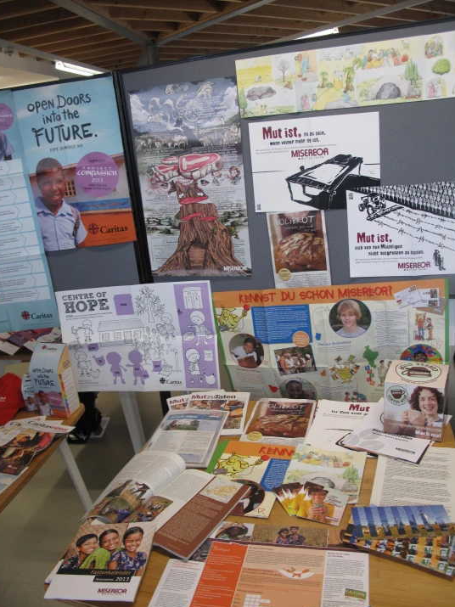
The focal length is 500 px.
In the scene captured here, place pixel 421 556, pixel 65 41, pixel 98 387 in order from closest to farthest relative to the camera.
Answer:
pixel 421 556
pixel 98 387
pixel 65 41

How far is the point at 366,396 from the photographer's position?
172 centimetres

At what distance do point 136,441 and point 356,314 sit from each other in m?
1.06

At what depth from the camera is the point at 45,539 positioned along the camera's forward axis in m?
2.26

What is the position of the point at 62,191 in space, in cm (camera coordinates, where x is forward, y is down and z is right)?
(173, -39, -57)

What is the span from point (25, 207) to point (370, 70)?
121 cm

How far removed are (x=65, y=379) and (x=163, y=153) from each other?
85cm

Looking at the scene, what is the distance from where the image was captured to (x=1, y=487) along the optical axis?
1.44 m

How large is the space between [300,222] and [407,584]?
103 centimetres

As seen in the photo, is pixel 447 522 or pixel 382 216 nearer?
pixel 447 522

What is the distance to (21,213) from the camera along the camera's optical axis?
1.76m

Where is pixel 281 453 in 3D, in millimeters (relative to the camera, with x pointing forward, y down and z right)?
(1442, 434, 156)

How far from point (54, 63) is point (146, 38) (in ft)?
5.24

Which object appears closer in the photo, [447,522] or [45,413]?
[447,522]

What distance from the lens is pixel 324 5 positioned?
587 centimetres

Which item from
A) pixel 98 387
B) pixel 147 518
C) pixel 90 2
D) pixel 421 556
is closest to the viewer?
pixel 421 556

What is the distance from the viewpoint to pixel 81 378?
6.22ft

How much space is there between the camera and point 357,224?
5.16ft

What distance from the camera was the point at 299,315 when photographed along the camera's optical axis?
1.70m

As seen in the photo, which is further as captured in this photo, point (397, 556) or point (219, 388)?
point (219, 388)

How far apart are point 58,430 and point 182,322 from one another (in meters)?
0.56

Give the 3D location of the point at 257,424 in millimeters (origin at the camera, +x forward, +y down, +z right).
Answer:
(1594, 385, 96)

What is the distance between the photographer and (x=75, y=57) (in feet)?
21.6
